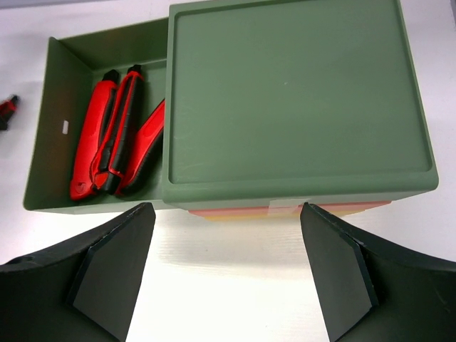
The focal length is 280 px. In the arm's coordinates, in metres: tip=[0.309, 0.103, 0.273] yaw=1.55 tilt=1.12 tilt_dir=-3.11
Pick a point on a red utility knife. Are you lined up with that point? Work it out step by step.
Red utility knife: at (97, 117)
Spot straight below the gripper: (249, 231)
Error right in the image ≈ -0.156 m
Error up in the image ≈ 0.118 m
Image right, in the arm's axes = (cos(yaw), sin(yaw)) = (cos(1.55), sin(1.55)) = (0.021, 1.000)
Image up, in the arm's axes = (-sin(yaw), cos(yaw)) = (-1.000, 0.021)
Move = error right · image right + error up · image up = -0.156 · (0.021, 1.000) + 0.118 · (-1.000, 0.021) = (-0.121, -0.154) m
New position = tip + move = (0.309, 0.103) + (-0.121, -0.154) = (0.188, -0.051) m
Distance to move = √((-0.121)² + (-0.154)²) = 0.196 m
Lined up (within 0.02 m)? 0.196 ≥ 0.02, so no
